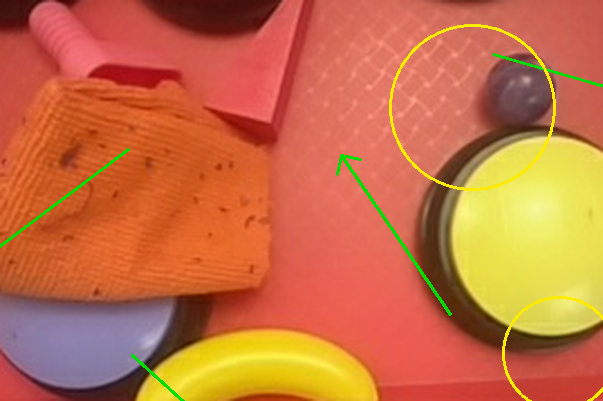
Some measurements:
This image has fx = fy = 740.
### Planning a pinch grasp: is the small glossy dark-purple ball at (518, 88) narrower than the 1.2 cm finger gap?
No.

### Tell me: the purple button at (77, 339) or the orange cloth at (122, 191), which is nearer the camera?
The orange cloth.

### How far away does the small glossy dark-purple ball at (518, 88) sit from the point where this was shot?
27 cm.

